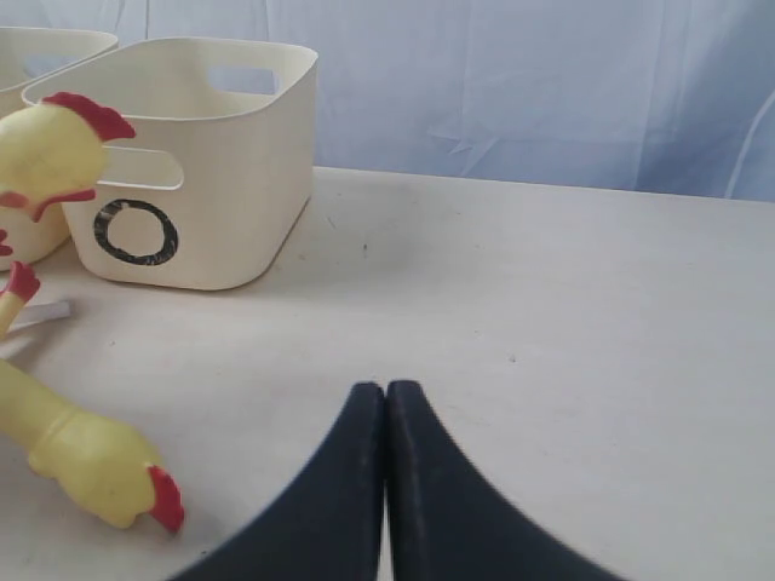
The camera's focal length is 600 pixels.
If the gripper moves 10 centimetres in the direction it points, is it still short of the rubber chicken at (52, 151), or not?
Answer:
yes
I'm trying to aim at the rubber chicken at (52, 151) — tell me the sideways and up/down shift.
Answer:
Lining up the fingers on the rubber chicken at (52, 151) means moving them 16.5 centimetres left and 2.1 centimetres up.
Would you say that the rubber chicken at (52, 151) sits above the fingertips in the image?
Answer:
Yes.
